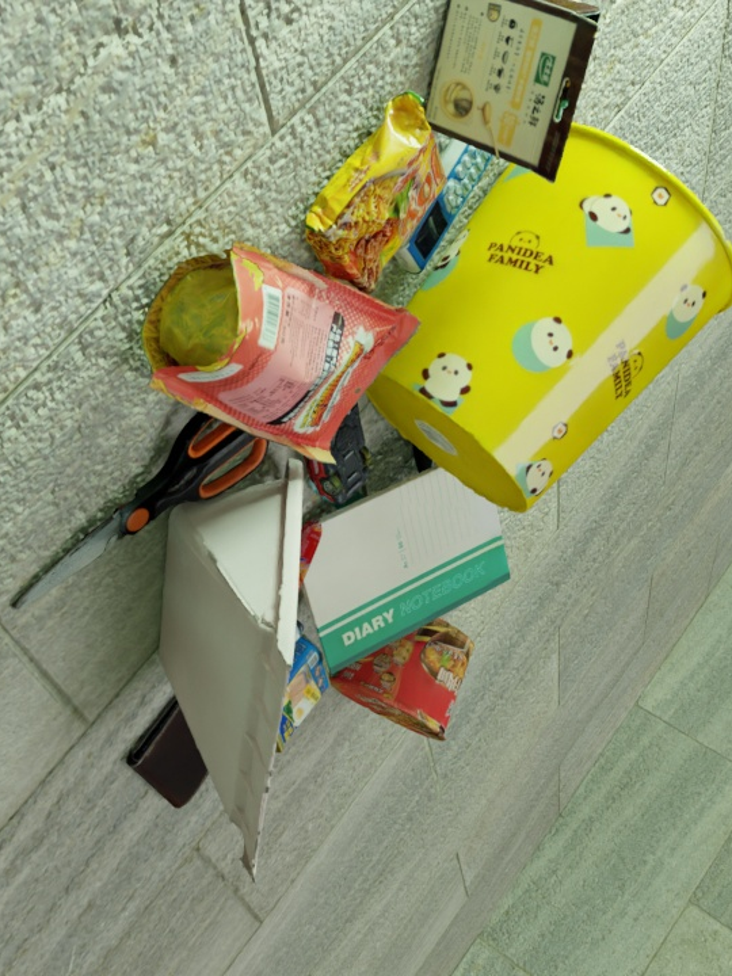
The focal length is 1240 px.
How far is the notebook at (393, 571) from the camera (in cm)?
114.5
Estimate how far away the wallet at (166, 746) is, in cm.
110.0
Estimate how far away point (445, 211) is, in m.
0.984
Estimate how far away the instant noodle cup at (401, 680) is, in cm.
132.4
